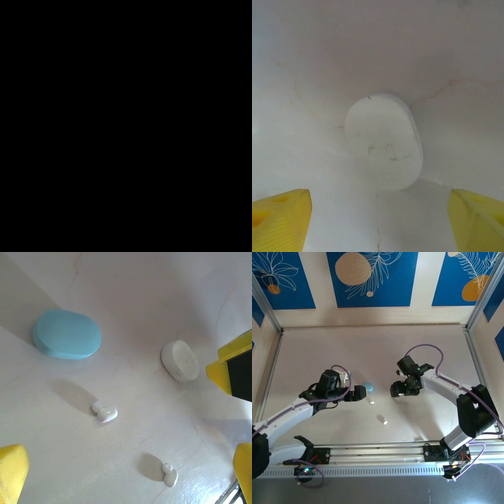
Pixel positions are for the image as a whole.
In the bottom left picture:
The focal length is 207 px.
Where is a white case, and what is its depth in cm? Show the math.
Pixel: (180, 360)
Opposite edges: (168, 344), (192, 380)
Size in the image = sqrt((192 - 168)**2 + (380 - 344)**2) = 43 px
Physical size ~ 5.9 cm
Depth = focal length * physical size / size in the image = 207 * 5.9 / 43 = 28.4 cm
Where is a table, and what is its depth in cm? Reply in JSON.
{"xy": [132, 299], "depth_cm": 26.3}
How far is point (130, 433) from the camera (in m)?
0.233
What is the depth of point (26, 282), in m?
0.188
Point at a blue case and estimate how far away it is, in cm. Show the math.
Pixel: (67, 334)
Opposite edges: (32, 328), (100, 342)
Size in the image = sqrt((100 - 32)**2 + (342 - 328)**2) = 69 px
Physical size ~ 6.0 cm
Depth = focal length * physical size / size in the image = 207 * 6.0 / 69 = 18.0 cm
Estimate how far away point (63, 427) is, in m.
0.190
